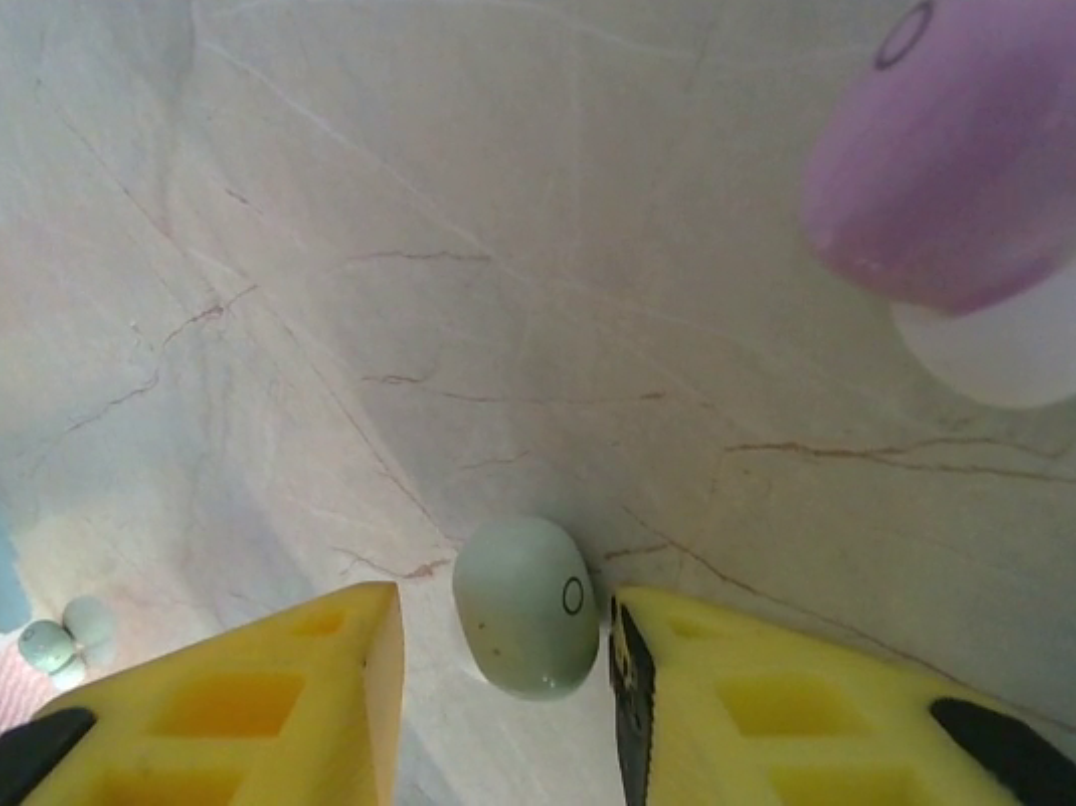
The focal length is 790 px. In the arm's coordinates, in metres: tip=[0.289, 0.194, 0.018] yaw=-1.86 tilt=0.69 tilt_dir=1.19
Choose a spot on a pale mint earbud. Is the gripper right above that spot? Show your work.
Pale mint earbud: pixel (527, 606)
Spot straight below the gripper: (506, 624)
Error right in the image ≈ 0.005 m
Error up in the image ≈ 0.008 m
Image right, in the arm's axes = (cos(yaw), sin(yaw)) = (cos(-1.86), sin(-1.86)) = (-0.285, -0.958)
Image up, in the arm's axes = (-sin(yaw), cos(yaw)) = (0.958, -0.285)
Move = error right × image right + error up × image up = 0.005 × (-0.285, -0.958) + 0.008 × (0.958, -0.285) = (0.006, -0.007) m
Goal = tip + move = (0.289, 0.194) + (0.006, -0.007) = (0.295, 0.187) m
Length of the move = √(0.006² + (-0.007)²) = 0.009 m
Lined up (within 0.02 m)? 0.009 < 0.02, so yes
